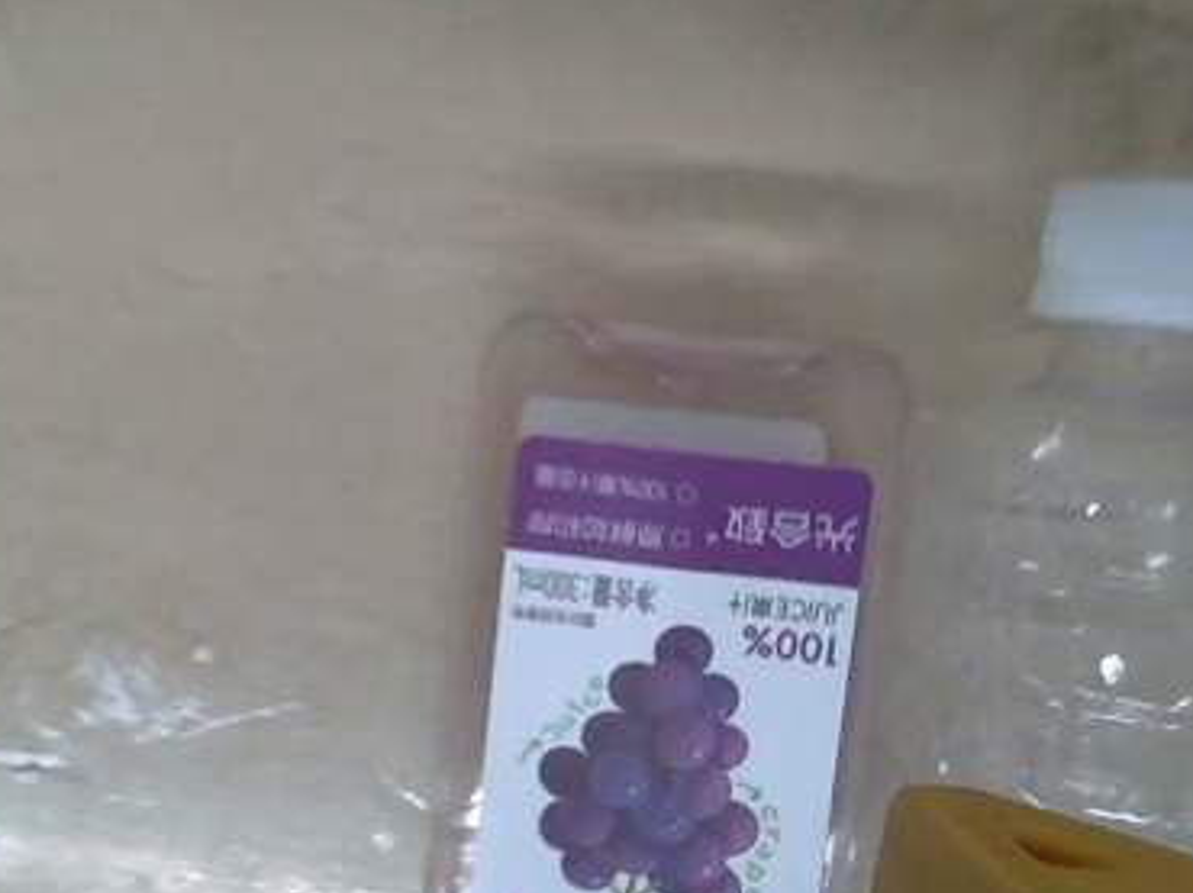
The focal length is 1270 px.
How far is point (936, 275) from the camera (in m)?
0.220
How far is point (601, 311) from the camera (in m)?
0.227
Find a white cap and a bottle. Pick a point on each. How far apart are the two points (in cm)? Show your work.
White cap: at (1139, 253), depth ≈ 17.6 cm
Bottle: at (652, 801), depth ≈ 19.2 cm
Gap across the image ≈ 10.4 cm
Depth gap = 19.2 - 17.6 = 1.6 cm
Straight-line distance = sqrt(gap across the image^2 + depth gap^2) = sqrt(10.4^2 + 1.6^2) = 10.5 cm
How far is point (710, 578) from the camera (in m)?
0.187
